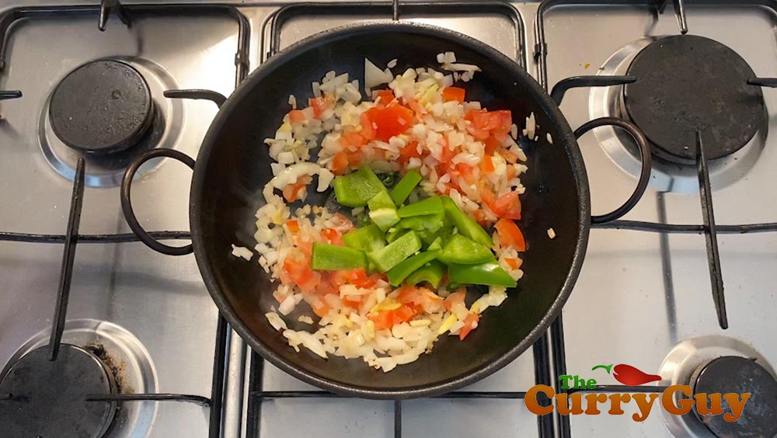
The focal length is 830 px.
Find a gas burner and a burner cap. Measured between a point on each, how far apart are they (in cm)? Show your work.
Gas burner: at (677, 161), depth ≈ 60.6 cm
Burner cap: at (694, 97), depth ≈ 60.1 cm
Gap in the image plane ≈ 4.7 cm
Depth gap = 60.6 − 60.1 = 0.5 cm
Straight-line distance = √(gap in the image plane² + depth gap²) = √(4.7² + 0.5²) = 4.7 cm
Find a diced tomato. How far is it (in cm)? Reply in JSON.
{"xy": [389, 120], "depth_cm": 60.1}
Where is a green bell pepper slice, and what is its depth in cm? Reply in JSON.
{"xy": [480, 274], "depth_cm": 57.1}
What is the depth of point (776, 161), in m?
0.622
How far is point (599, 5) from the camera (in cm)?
65.5
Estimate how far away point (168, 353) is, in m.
0.585
